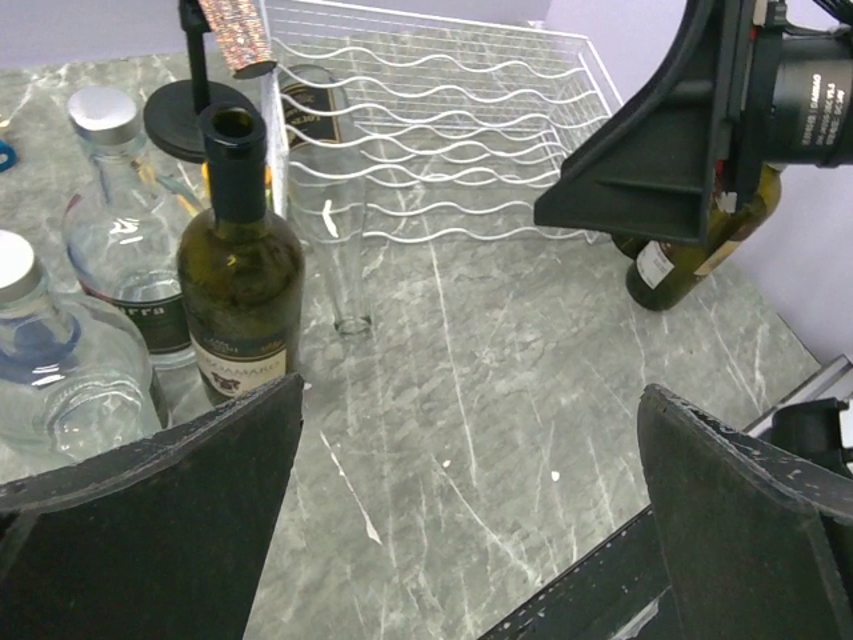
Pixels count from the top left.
Horizontal move in the image needed to bring the silver cap at (100, 106) to the bottle at (241, 252): right.
In image terms, the vertical direction the silver cap at (100, 106) must move to reach the bottle at (241, 252) is down.
